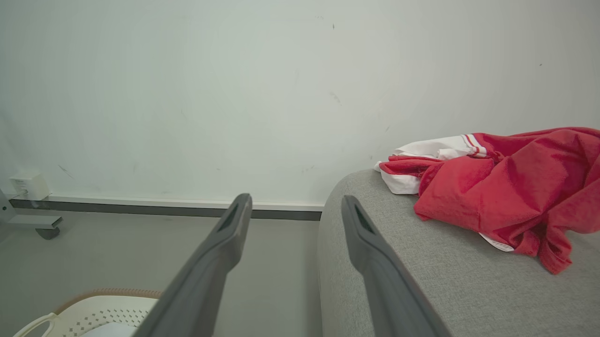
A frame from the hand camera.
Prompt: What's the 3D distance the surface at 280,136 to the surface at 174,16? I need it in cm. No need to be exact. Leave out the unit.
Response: 38

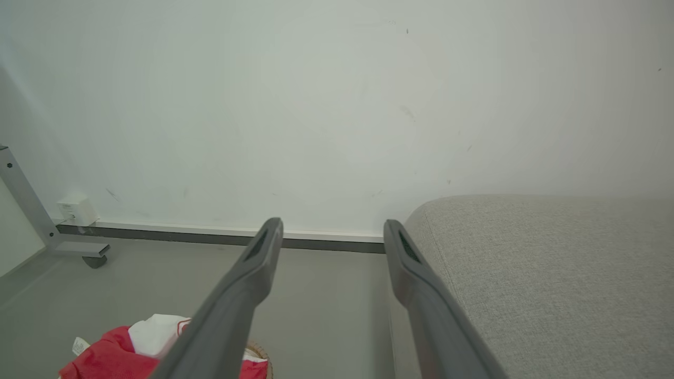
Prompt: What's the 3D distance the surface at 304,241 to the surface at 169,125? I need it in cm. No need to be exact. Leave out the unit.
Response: 50

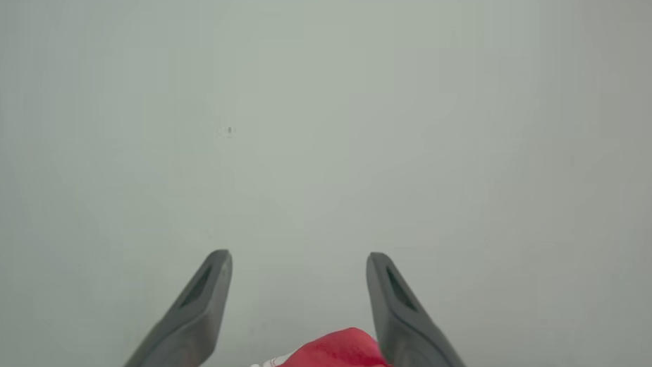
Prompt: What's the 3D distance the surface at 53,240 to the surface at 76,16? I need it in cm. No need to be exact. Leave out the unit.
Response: 33

